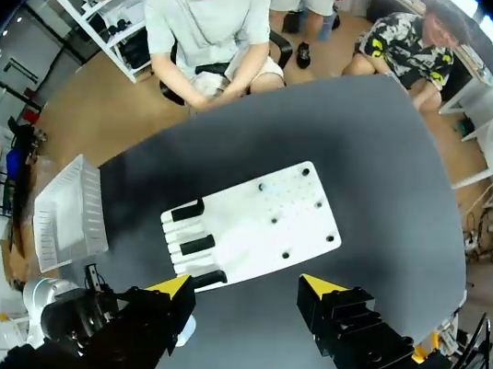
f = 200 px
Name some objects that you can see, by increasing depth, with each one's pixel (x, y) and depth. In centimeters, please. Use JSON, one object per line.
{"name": "white plastic board", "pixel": [279, 220], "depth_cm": 32.5}
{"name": "black office chair", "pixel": [285, 47], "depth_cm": 60.3}
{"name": "black shoe", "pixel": [303, 58], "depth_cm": 111.5}

